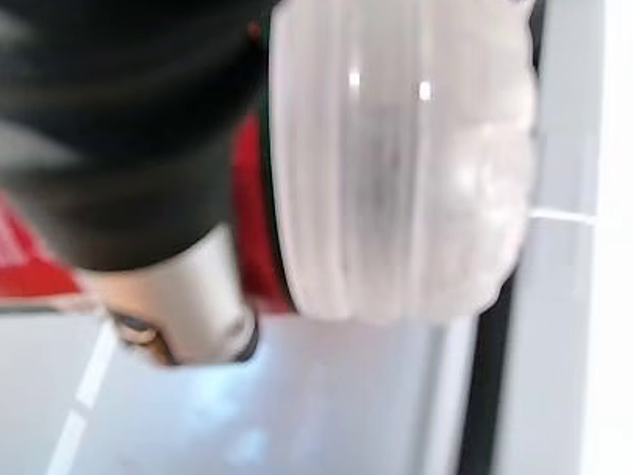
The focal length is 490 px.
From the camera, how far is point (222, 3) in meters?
0.055

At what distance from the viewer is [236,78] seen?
6.6 cm

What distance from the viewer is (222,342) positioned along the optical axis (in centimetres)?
10.2

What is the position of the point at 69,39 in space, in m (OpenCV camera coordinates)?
(-0.025, -0.020, 0.050)

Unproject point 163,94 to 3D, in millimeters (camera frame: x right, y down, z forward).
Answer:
(-18, -17, 59)

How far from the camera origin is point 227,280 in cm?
9.5

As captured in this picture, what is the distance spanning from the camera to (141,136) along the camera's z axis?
0.202ft

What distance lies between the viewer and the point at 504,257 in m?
0.083

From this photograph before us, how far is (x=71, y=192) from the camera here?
0.220ft

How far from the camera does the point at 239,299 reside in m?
0.099

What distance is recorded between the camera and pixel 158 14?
0.168 ft

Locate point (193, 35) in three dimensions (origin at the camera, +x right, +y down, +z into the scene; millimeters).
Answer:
(-14, -23, 55)
